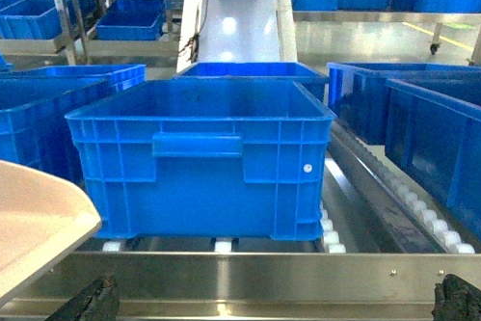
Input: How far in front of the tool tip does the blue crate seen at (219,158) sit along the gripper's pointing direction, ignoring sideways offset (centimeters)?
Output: 34.9
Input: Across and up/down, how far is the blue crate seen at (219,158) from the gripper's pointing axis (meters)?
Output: left by 0.038, down by 0.113
